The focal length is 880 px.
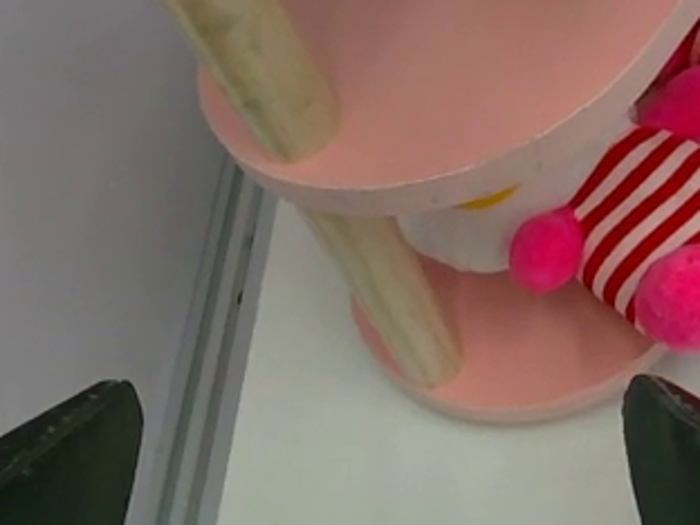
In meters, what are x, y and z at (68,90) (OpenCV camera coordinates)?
(-0.159, -0.097, 0.501)

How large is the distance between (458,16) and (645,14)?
0.202ft

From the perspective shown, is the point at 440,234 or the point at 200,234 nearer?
the point at 440,234

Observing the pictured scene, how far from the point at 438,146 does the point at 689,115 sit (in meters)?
0.168

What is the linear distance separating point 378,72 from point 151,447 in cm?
30.5

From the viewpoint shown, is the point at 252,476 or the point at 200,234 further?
the point at 200,234

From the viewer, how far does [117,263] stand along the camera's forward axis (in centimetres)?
52.1

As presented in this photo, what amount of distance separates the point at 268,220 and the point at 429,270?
0.604ft

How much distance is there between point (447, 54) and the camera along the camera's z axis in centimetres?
28.7

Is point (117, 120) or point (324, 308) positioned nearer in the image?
point (324, 308)

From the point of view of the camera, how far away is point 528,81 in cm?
26.7

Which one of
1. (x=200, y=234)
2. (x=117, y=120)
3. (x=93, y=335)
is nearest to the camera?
(x=93, y=335)

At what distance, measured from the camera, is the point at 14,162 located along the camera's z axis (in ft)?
1.493

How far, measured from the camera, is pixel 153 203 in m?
0.558

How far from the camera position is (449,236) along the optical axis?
0.382m

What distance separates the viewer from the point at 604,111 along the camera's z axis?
26.0 centimetres

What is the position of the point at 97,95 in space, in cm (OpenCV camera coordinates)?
(-14.9, -9.8, 52.3)

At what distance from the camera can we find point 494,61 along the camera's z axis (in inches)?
10.93

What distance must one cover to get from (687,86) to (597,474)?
17.5cm

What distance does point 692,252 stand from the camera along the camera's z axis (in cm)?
31.6

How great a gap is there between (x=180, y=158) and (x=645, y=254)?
1.137 feet

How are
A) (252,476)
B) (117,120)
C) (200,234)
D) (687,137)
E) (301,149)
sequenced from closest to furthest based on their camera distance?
(301,149) < (687,137) < (252,476) < (117,120) < (200,234)

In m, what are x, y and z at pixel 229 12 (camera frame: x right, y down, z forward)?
(-0.032, -0.068, 0.240)
